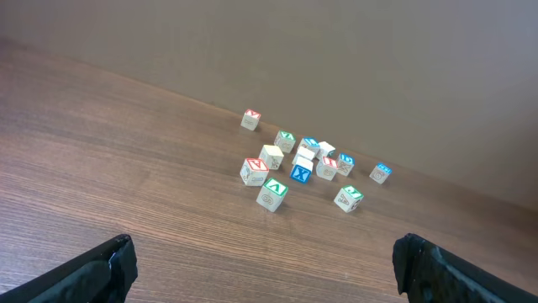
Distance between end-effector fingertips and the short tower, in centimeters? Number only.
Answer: 37.4
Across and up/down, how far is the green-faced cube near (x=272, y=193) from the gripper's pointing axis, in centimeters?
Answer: 0.4 right, 14.1 down
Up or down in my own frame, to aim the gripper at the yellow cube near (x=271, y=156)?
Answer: down
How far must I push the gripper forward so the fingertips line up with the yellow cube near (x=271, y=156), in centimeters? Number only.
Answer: 33.5
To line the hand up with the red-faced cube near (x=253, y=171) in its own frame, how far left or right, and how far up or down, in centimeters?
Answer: 2.4 left, 12.9 down
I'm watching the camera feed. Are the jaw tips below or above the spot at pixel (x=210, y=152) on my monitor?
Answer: below
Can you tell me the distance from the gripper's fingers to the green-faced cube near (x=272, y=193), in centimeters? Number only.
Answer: 27.7
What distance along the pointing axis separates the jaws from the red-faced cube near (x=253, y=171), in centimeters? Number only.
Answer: 27.8
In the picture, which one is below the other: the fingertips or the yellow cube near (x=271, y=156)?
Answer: the fingertips
